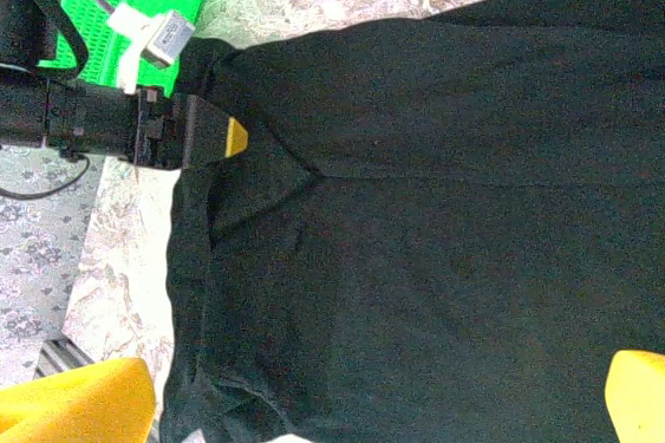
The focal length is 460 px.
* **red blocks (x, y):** Red blocks not found.
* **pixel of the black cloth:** 469,215
